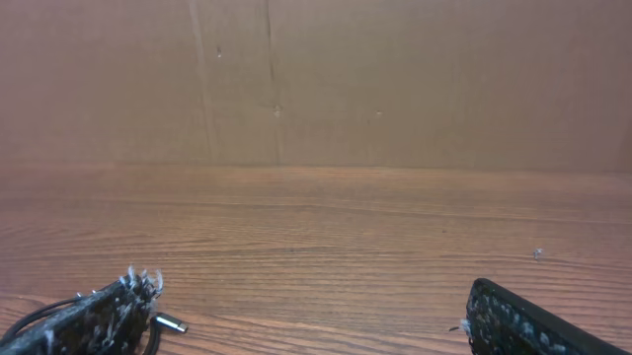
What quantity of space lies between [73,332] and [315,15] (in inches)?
22.57

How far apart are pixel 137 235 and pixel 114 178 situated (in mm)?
250

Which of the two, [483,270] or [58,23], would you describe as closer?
[483,270]

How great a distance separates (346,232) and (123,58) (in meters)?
0.551

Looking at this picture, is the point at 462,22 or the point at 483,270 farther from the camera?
the point at 462,22

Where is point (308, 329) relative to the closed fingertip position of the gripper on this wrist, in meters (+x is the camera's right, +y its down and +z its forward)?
(-0.004, 0.111, 0.207)

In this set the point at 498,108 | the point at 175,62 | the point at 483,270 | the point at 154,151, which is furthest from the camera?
the point at 154,151

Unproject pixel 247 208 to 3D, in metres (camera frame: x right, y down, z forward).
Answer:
(-0.105, 0.052, 0.513)

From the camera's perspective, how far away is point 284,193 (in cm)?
55.3

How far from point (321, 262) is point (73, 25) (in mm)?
657

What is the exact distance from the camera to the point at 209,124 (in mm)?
657

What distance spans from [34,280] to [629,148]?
0.921 meters

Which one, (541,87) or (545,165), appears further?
(545,165)

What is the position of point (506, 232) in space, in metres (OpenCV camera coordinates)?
(0.256, 0.075, 0.422)

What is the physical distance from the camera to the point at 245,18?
0.562 metres

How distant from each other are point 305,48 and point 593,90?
490mm

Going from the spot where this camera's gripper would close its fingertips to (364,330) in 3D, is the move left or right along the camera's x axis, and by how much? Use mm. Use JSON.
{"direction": "right", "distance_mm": 48}

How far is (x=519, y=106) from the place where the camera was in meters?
0.556

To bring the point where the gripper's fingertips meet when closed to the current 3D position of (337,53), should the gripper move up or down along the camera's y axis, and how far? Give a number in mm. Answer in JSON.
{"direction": "up", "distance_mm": 251}

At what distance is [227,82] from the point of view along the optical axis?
615 mm

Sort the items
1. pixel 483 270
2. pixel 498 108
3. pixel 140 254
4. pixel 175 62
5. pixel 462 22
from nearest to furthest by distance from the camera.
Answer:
1. pixel 483 270
2. pixel 140 254
3. pixel 462 22
4. pixel 498 108
5. pixel 175 62

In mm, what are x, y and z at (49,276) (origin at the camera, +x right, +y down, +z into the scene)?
(-320, 122, 386)

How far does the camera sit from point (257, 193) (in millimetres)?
557

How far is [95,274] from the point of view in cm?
38.6

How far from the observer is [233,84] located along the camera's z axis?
2.016 ft

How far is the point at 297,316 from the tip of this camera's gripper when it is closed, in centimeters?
24.6

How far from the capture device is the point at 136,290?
84 millimetres
